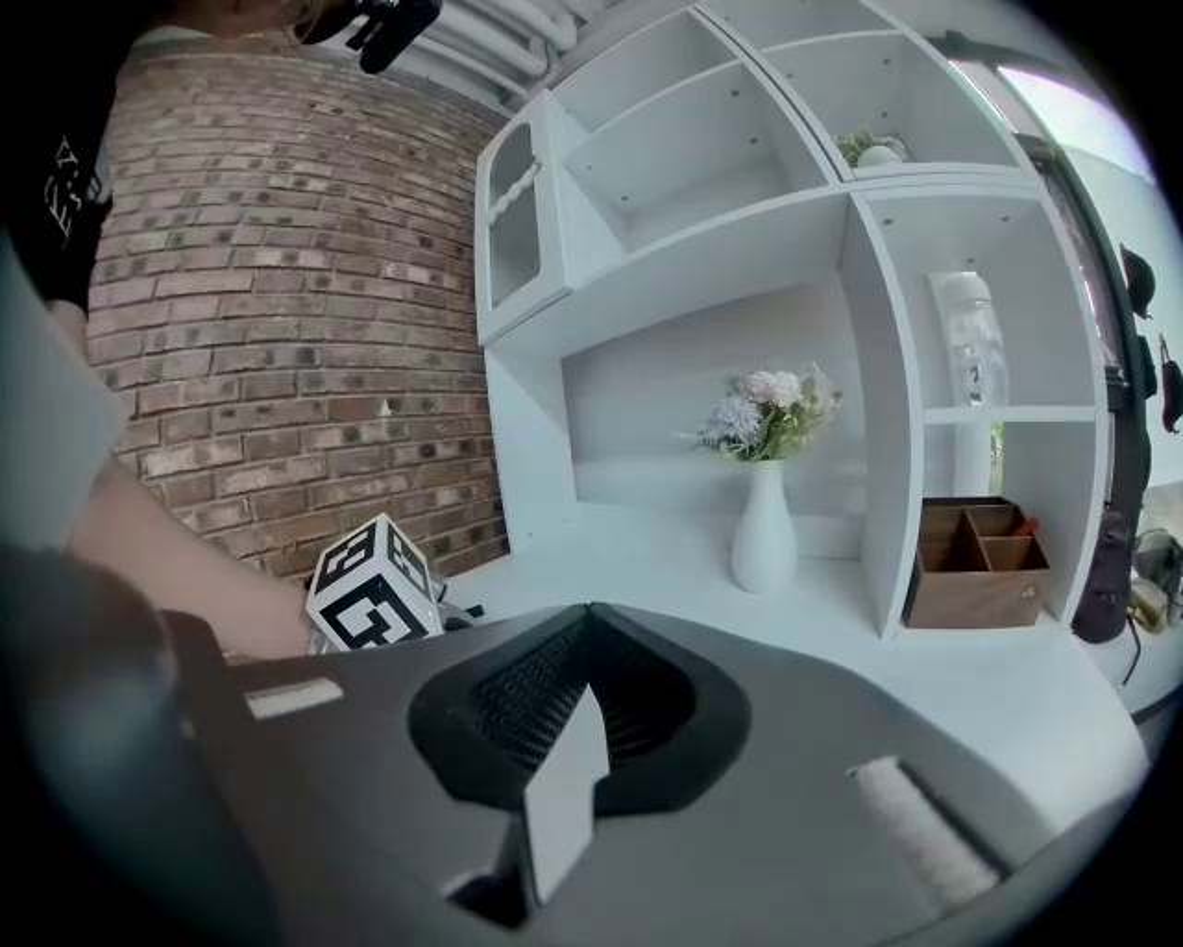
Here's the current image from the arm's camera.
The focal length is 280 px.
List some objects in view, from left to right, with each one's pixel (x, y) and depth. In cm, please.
black white marker cube: [372, 587]; 13.1 cm
small potted plant: [762, 420]; 31.9 cm
white flower vase: [764, 546]; 35.5 cm

